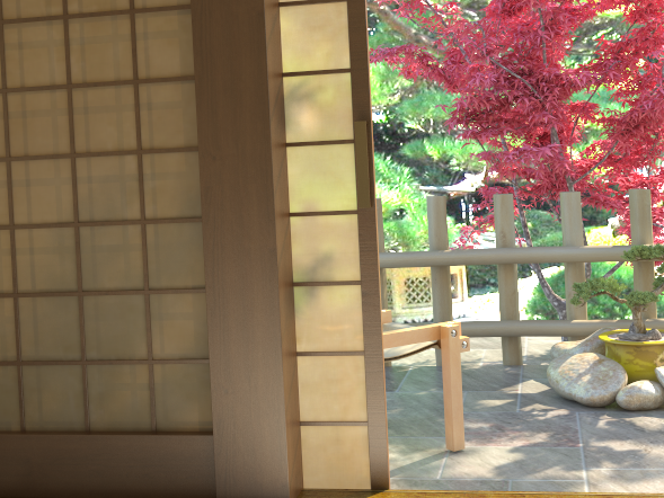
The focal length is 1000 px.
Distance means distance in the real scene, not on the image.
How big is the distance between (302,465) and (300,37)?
1.53 metres

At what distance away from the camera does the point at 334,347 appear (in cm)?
359

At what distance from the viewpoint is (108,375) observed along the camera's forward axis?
3658 millimetres

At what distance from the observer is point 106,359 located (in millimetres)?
3656

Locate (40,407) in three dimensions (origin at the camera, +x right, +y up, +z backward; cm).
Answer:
(-107, -58, -373)

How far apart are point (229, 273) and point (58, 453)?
941 millimetres

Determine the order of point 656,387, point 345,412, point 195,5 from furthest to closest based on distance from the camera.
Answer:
point 656,387 > point 345,412 > point 195,5

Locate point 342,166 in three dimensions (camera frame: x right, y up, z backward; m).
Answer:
(0.04, 0.29, -3.52)

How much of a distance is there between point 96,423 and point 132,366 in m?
0.25

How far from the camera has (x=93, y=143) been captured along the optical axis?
11.8 ft

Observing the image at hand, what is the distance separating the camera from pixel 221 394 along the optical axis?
3475mm

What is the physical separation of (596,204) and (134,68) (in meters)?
3.97

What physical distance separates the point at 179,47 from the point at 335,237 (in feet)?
2.84

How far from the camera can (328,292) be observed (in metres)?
3.57

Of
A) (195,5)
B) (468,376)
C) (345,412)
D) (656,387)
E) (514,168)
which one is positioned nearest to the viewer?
(195,5)

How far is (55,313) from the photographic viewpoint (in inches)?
145

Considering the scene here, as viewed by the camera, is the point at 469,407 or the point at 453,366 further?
the point at 469,407

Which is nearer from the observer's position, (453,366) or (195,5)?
(195,5)

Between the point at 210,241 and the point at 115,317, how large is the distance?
1.62ft

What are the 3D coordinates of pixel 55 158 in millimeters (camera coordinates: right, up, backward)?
(-998, 329, -3618)

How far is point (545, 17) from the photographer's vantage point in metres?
6.07

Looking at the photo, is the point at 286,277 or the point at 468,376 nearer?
the point at 286,277

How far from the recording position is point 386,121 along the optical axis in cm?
946
